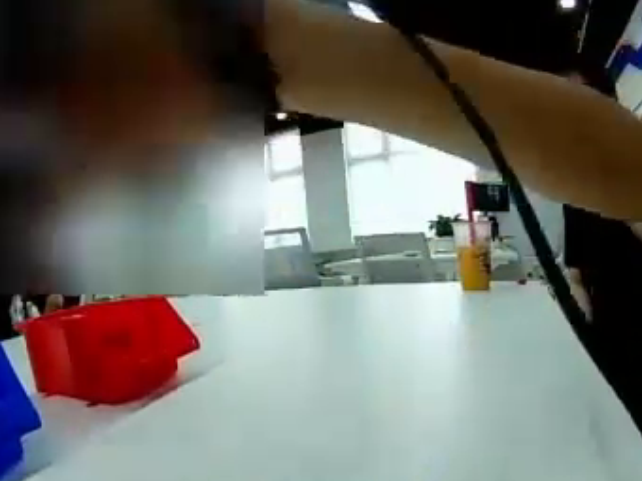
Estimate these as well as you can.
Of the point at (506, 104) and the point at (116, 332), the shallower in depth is the point at (506, 104).
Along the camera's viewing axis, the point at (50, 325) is 307 millimeters out.
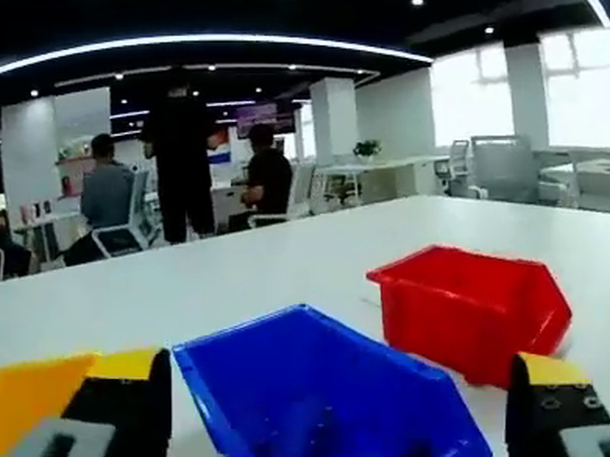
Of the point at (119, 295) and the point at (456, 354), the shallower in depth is the point at (456, 354).
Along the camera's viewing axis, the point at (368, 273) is 319 millimeters out.
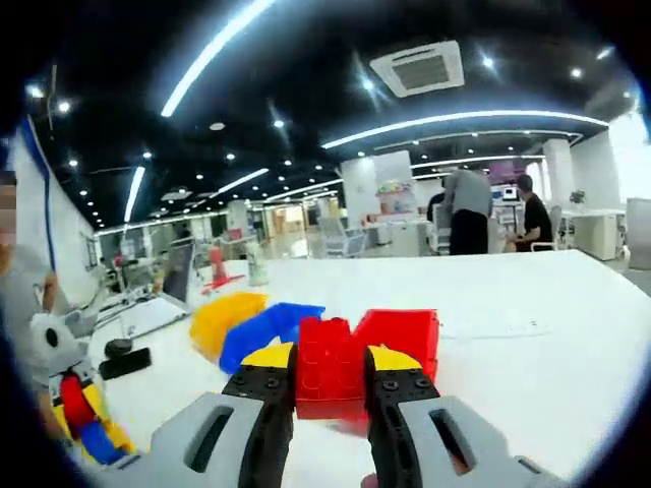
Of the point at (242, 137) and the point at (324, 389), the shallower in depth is the point at (324, 389).
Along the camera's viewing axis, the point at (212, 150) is 3332 millimeters out.
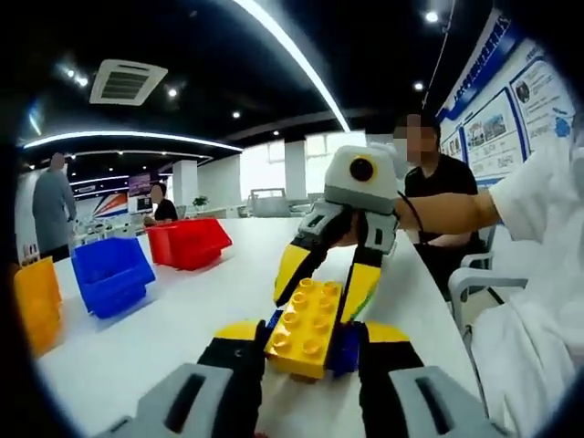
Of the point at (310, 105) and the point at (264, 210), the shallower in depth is the point at (264, 210).
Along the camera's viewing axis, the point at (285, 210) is 2292 millimeters out.
